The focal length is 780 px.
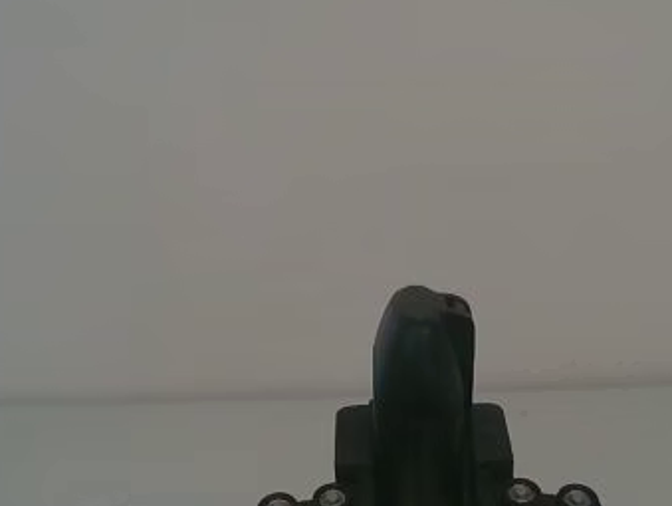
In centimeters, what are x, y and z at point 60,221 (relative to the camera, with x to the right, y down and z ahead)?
(-21.6, -2.5, 62.8)

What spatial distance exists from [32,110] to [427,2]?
302mm

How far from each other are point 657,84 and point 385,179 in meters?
0.20

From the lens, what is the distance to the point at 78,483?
55.5 cm

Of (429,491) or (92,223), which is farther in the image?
(92,223)

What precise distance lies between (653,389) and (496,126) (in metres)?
0.24

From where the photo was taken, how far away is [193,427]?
23.75 inches

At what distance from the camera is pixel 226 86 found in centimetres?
57.2

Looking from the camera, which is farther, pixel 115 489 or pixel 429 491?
pixel 115 489

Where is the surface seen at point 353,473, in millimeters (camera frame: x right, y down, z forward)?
(4, 44, 154)

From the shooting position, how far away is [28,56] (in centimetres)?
58.2

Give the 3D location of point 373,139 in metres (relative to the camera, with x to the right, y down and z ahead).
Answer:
(0.028, -0.082, 0.571)

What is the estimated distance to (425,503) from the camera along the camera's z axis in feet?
0.50

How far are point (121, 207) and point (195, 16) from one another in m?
0.16

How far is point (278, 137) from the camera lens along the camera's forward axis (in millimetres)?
580

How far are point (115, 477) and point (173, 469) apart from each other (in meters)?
0.04

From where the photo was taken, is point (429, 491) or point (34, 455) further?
point (34, 455)

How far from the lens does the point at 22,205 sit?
0.63 meters

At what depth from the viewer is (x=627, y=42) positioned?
0.53m

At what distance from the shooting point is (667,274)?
583mm

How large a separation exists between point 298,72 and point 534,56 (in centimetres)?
16.6
